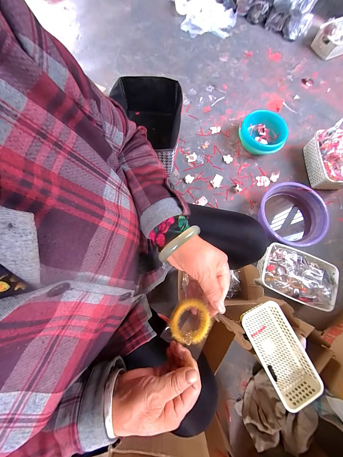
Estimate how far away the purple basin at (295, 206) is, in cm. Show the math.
Opposite edges: (257, 214), (329, 214)
True span: about 33.5 cm
Span in pixels = 329 - 257 = 72 px
Focal length: about 170 px
Distance from the camera = focal length * true span / span in pixels = 170 * 33.5 / 72 = 79.1 cm
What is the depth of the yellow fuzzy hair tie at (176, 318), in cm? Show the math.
Opposite edges: (188, 298), (188, 346)
True span: about 6.7 cm
Span in pixels = 346 - 298 = 48 px
Distance from the camera = focal length * true span / span in pixels = 170 * 6.7 / 48 = 23.7 cm
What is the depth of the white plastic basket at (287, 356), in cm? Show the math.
Opposite edges: (255, 306), (309, 404)
True span: about 34.4 cm
Span in pixels = sqrt((309 - 255)^2 + (404 - 306)^2) = 112 px
Distance from the camera = focal length * true span / span in pixels = 170 * 34.4 / 112 = 52.2 cm
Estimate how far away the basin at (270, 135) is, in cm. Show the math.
Opposite edges: (238, 132), (288, 132)
True span: about 26.6 cm
Span in pixels = 288 - 238 = 50 px
Distance from the camera = focal length * true span / span in pixels = 170 * 26.6 / 50 = 90.4 cm
